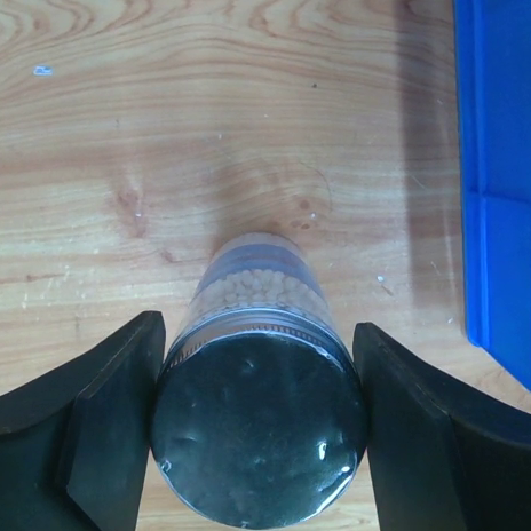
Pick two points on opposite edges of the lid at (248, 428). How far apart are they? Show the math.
True size ≈ 5.0 cm
Opposite edges: (155, 411), (363, 449)
Apparent size = sqrt((363 - 155)^2 + (449 - 411)^2) = 211 px
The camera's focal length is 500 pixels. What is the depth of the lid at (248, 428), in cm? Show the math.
Depth = focal length * true size / apparent size = 500 * 5.0 / 211 = 11.8 cm
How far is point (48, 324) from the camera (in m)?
0.27
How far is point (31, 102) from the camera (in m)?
0.25
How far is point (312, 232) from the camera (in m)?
0.27
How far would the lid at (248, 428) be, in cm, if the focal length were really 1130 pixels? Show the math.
Depth = focal length * true size / apparent size = 1130 * 5.0 / 211 = 26.8 cm
